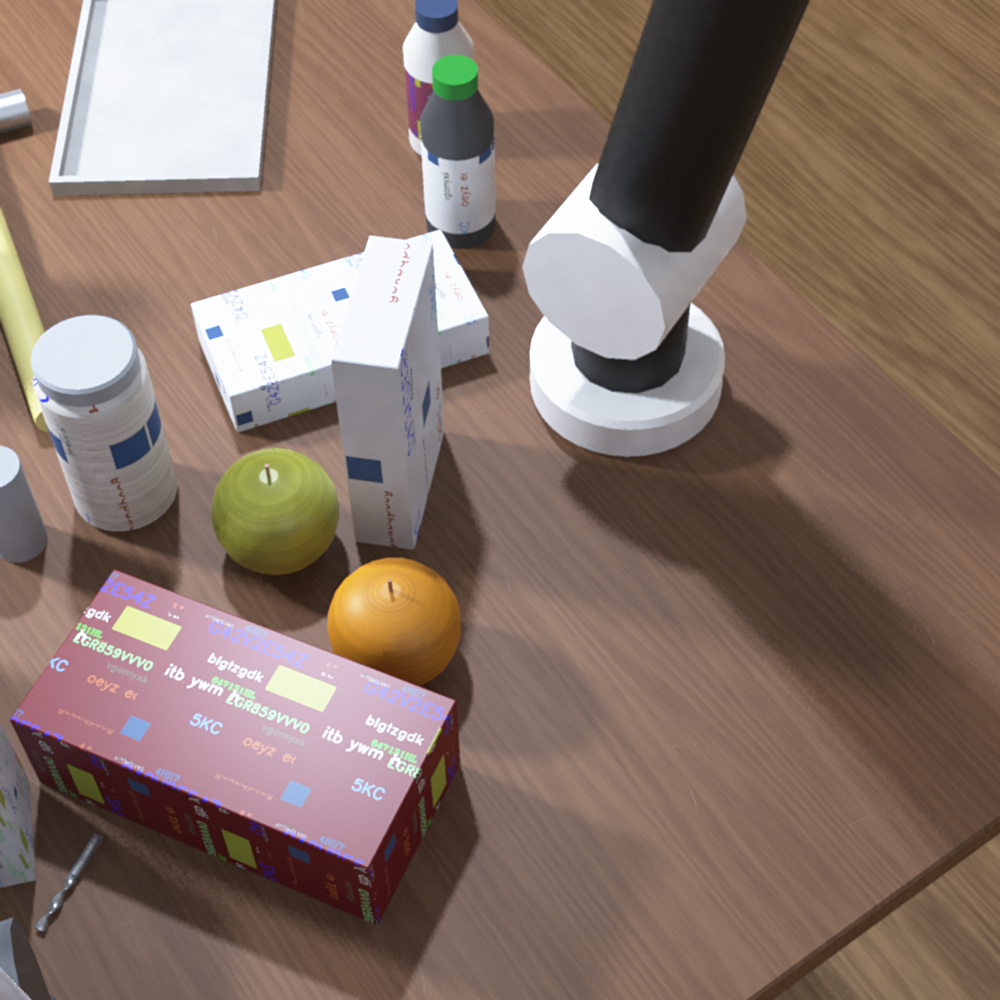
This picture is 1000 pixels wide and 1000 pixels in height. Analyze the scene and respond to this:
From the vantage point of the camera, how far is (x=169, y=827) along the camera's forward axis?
0.941 meters

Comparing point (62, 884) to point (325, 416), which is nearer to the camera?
point (62, 884)

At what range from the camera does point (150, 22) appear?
1.372m

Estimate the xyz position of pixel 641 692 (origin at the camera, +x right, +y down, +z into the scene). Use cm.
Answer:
(8.3, 11.2, 100.6)

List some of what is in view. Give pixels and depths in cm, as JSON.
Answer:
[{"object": "bottle", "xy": [458, 155], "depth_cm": 115.2}]

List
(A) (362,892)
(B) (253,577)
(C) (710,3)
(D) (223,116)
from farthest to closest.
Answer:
(D) (223,116) > (B) (253,577) > (A) (362,892) > (C) (710,3)

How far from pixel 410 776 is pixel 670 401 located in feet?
1.063

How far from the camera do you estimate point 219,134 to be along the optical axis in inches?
50.88

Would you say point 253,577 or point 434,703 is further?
point 253,577

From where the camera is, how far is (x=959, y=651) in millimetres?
1020

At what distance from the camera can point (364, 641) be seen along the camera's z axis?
96.0 centimetres

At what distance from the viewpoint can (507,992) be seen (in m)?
0.900

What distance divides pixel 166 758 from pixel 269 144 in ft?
1.830

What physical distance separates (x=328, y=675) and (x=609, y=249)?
286mm

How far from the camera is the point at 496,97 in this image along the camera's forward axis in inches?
51.91

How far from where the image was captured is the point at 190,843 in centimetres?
94.7

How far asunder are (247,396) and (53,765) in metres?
0.277

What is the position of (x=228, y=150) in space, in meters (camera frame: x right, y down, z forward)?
(-0.202, -0.260, 1.282)
